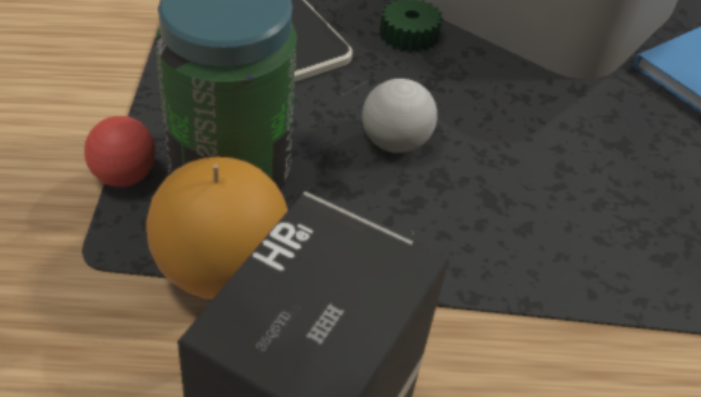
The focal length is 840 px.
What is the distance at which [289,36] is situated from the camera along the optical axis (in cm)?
41.2

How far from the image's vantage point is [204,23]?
1.270 ft

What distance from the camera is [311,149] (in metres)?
0.502

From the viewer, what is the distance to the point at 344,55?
55.3 centimetres

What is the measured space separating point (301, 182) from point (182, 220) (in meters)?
0.116

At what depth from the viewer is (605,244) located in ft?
1.544

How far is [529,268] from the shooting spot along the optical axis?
1.492ft

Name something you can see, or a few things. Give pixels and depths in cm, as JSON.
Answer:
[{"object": "gear", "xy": [410, 24], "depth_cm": 56.7}, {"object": "ball", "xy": [119, 150], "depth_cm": 44.0}, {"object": "box", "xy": [307, 368], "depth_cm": 27.1}]

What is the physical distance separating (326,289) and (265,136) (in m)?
0.152

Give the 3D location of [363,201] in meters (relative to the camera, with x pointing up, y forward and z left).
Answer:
(-0.002, 0.477, -0.007)

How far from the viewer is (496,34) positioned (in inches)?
22.91

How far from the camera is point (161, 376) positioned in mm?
392

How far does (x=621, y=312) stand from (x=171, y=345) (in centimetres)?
22.3

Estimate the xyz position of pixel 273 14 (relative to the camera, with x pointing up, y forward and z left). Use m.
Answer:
(0.087, 0.396, 0.037)
